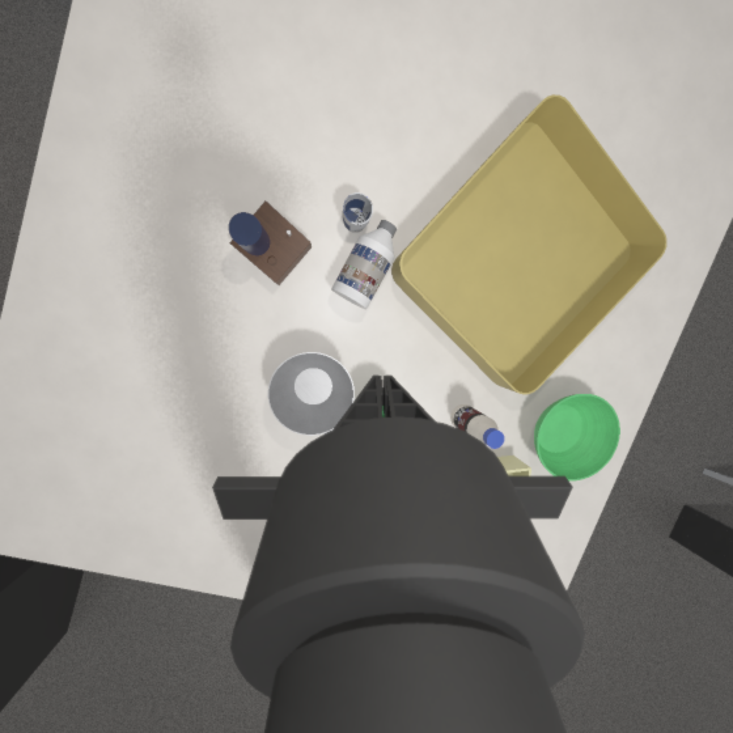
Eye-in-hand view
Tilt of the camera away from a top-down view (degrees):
11
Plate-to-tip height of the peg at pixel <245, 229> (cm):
7
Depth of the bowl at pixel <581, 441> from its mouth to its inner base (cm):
5
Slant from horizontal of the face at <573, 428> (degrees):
0
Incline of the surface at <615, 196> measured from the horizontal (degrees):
90
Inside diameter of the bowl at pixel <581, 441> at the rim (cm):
16
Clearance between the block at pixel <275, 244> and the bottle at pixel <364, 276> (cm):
6
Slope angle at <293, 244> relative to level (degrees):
0
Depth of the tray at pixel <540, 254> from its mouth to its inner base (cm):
6
